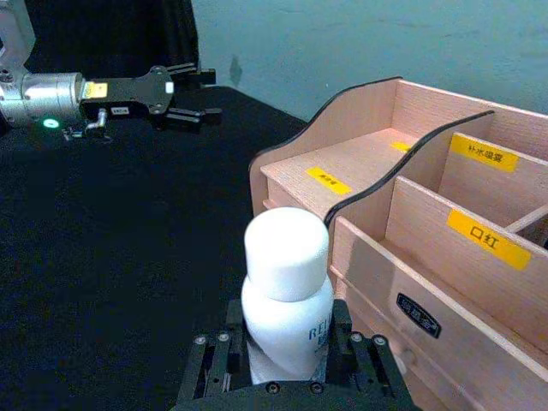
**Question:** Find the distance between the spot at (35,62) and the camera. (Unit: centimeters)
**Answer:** approximately 79.2 cm

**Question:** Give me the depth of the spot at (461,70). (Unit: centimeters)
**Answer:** approximately 37.5 cm

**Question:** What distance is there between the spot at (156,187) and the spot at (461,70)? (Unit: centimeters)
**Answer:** approximately 40.4 cm

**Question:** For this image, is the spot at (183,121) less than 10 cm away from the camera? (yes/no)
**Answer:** no

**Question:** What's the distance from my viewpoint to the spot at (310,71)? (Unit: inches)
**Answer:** approximately 23.4 in

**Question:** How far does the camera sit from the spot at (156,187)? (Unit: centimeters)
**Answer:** approximately 46.5 cm

